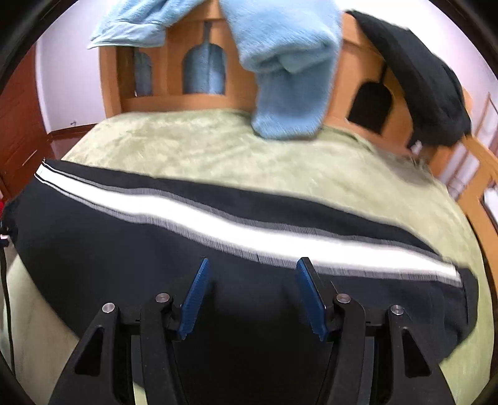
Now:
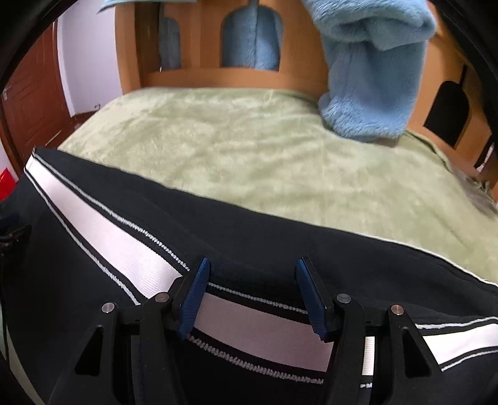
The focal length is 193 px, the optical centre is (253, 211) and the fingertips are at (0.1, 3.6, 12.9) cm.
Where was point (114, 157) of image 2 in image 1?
[114, 165]
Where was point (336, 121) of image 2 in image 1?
[261, 129]
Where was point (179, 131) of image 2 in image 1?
[156, 145]
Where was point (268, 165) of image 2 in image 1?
[210, 162]
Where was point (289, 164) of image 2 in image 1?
[223, 161]
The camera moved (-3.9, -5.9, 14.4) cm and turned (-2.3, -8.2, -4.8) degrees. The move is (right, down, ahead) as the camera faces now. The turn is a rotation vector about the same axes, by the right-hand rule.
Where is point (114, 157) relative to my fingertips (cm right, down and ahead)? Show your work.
In image 1: (114, 165)
Lens distortion: too large to triangulate
Depth by eye ≈ 21.0 cm
Right of the camera ≈ -19.5 cm
Down from the camera ≈ -7.5 cm
From the fingertips = (right, down, depth) - fingertips = (-19.5, -7.5, 21.0) - (0.1, 3.6, 12.9) = (-19.6, -11.1, 8.1) cm
If I closed now, would that point be between the fingertips? no
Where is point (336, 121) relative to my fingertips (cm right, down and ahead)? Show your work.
In image 1: (261, 129)
Lens distortion: too large to triangulate
Depth by eye ≈ 26.9 cm
Right of the camera ≈ 13.6 cm
Down from the camera ≈ -14.6 cm
From the fingertips = (right, down, depth) - fingertips = (13.6, -14.6, 26.9) - (0.1, 3.6, 12.9) = (13.5, -18.2, 14.0) cm
If I closed now, would that point be between the fingertips? no
